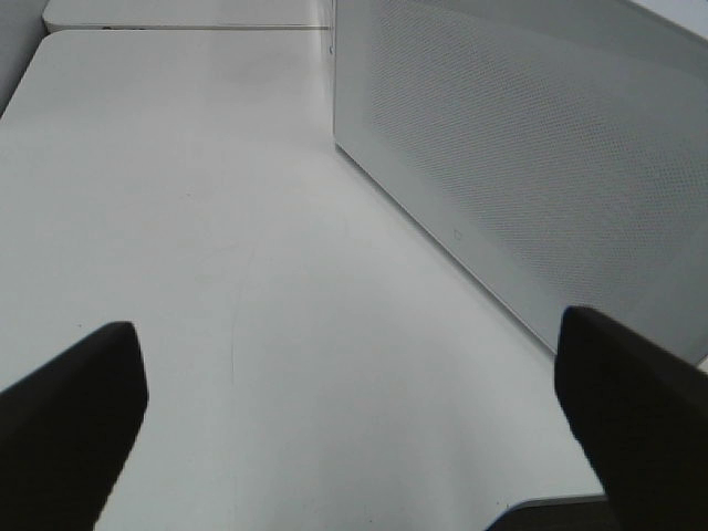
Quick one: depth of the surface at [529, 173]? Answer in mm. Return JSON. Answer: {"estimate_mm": 340}
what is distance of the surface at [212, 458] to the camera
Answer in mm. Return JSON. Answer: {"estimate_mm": 353}
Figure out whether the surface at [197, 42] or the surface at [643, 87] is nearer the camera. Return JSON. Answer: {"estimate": "surface at [643, 87]"}
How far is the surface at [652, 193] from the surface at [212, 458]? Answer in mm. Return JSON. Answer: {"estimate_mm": 300}
